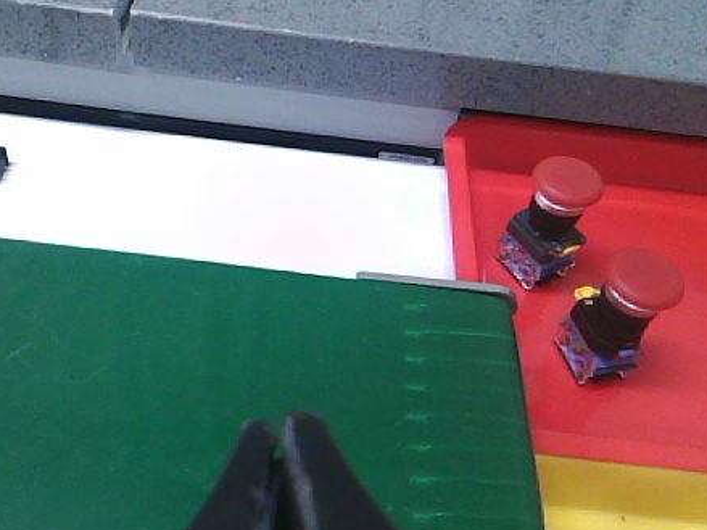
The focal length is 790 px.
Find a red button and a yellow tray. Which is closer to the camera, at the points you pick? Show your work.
Red button: at (570, 184), depth: about 43.2 cm
Yellow tray: at (617, 516), depth: about 38.5 cm
Compare the depths: 38.5 < 43.2
Closer to the camera: yellow tray
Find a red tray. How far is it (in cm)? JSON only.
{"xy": [706, 403], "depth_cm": 43.0}
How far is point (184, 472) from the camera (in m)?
0.316
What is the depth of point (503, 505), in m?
0.316
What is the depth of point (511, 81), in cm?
49.1
